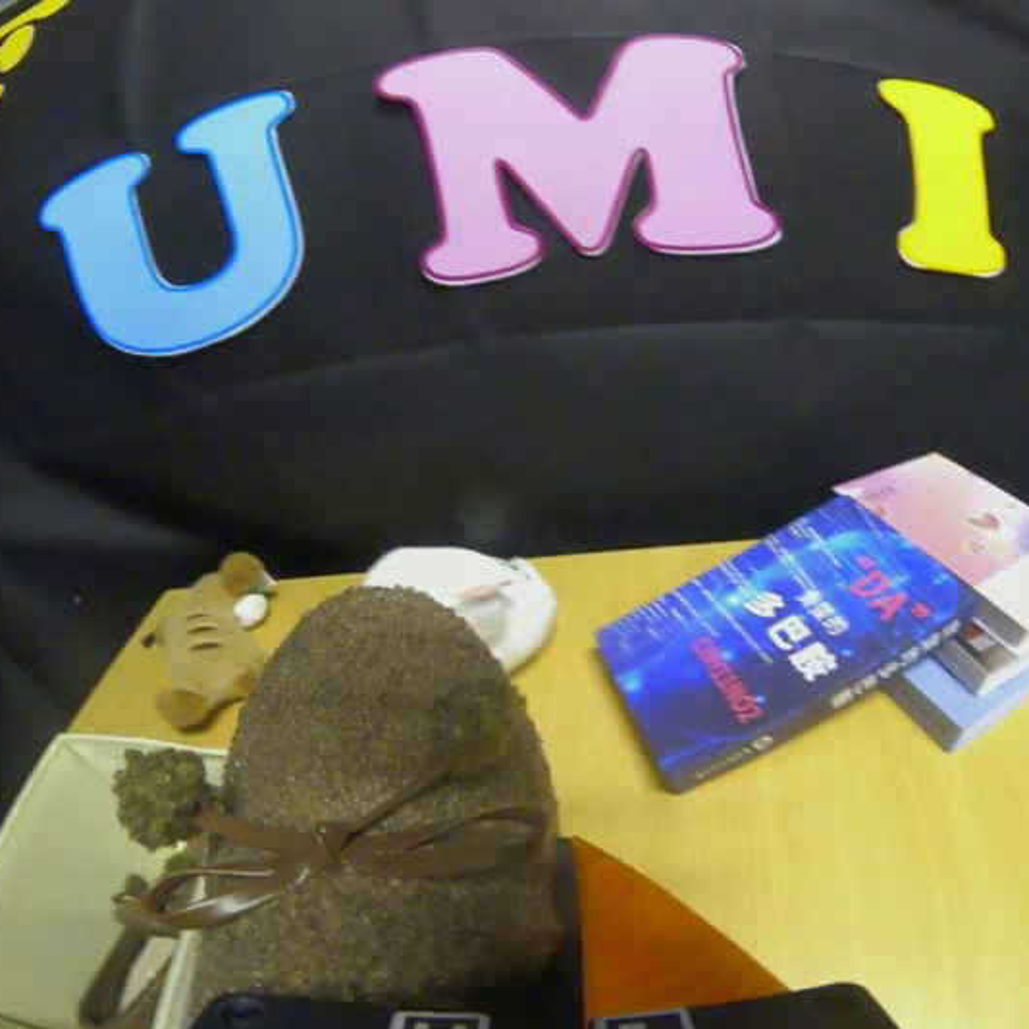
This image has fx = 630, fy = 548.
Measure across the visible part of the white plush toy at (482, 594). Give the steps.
Actual size ~ 14.7 cm
Edges: (402, 547), (548, 634)
Size in pixels = sqrt((548 - 402)**2 + (634 - 547)**2) = 170 px
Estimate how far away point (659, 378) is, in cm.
63.0
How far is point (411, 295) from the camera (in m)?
0.561
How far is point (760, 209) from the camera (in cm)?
49.1
